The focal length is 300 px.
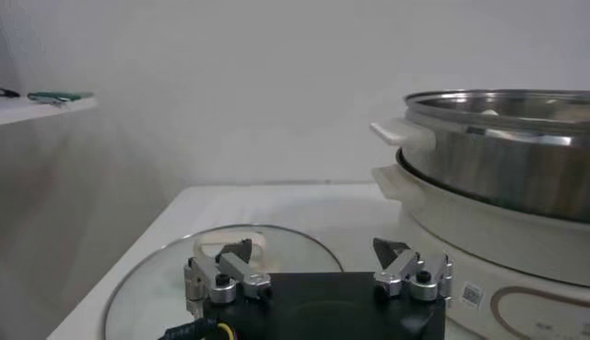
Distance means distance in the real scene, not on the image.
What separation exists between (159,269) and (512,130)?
428mm

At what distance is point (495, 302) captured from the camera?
0.267 meters

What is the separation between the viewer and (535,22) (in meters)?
0.583

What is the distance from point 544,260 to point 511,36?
539mm

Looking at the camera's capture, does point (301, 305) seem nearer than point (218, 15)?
Yes

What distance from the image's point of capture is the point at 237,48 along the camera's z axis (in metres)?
0.606

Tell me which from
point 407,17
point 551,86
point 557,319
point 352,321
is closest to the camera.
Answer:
point 352,321

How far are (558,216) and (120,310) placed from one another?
43.2 centimetres

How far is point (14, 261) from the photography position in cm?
78.7

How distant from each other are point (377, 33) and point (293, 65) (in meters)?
0.176

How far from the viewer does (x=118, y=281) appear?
393 mm

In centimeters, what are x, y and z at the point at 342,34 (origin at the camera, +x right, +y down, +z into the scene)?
(8.8, -27.2, 59.4)

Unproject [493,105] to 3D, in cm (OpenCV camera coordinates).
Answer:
(28.2, -9.6, 43.2)

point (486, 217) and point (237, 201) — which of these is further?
point (237, 201)

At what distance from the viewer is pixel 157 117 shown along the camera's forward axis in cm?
65.6

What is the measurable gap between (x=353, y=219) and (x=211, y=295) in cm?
41.3

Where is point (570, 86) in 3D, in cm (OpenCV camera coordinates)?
(56.5, -17.9, 62.3)

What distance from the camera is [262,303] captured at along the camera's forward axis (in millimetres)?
151

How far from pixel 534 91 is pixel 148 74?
2.226 ft

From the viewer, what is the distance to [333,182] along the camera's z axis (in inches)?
27.56

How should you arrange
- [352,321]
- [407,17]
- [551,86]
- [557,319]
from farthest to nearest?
[551,86], [407,17], [557,319], [352,321]

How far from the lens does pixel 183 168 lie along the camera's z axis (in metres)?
0.694

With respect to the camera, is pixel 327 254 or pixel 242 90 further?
pixel 242 90
